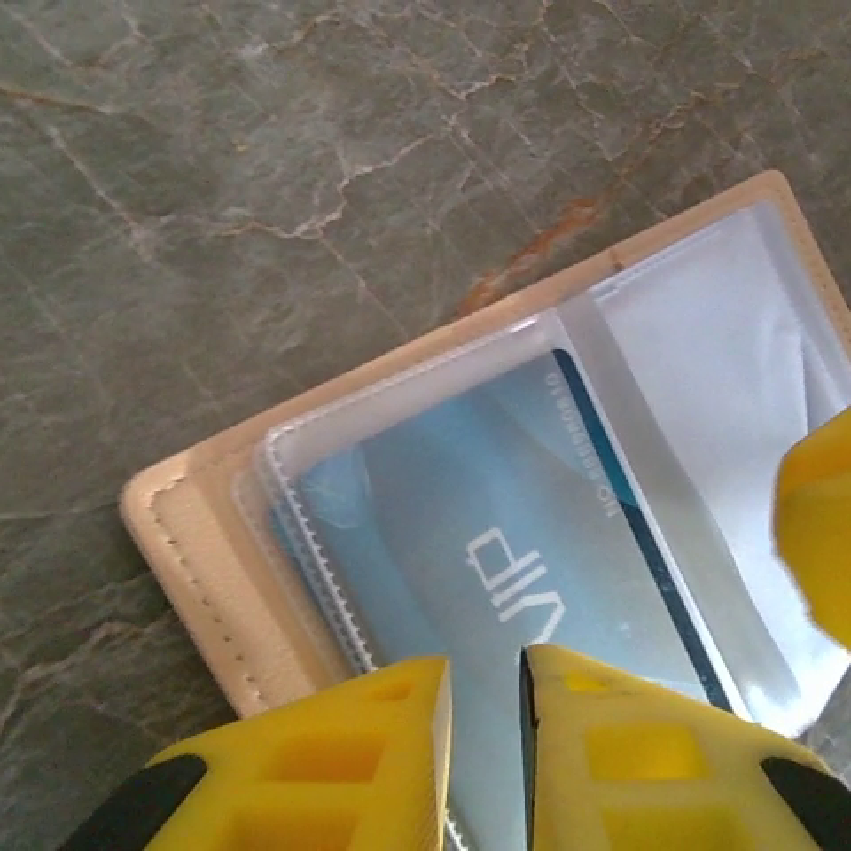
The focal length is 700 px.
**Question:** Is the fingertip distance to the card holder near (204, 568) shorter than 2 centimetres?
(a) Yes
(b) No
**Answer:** b

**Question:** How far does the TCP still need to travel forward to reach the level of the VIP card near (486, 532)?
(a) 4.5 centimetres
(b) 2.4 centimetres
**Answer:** b

